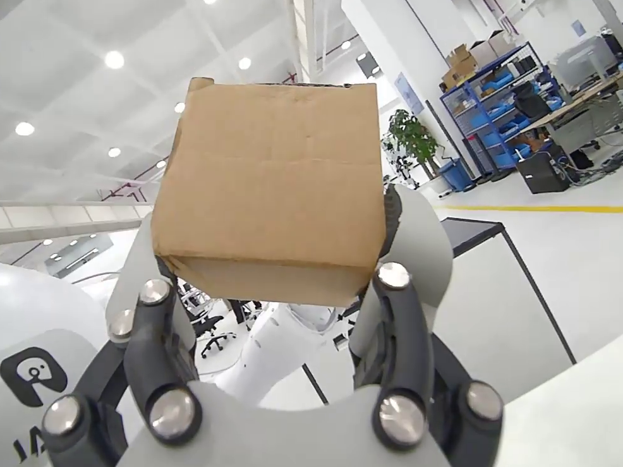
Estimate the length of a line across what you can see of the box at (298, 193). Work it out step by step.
Real size: about 7.6 cm
Opposite edges: (160, 188), (382, 196)
Size in the image = sqrt((382 - 160)^2 + (196 - 188)^2) = 222 px
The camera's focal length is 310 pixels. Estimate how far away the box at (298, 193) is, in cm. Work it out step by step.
Depth = focal length * real size / size in the image = 310 * 7.6 / 222 = 10.6 cm
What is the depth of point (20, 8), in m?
3.149
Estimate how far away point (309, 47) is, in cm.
621.6
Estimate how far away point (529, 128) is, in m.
3.219
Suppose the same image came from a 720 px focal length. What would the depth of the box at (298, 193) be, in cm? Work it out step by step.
Depth = focal length * real size / size in the image = 720 * 7.6 / 222 = 24.6 cm
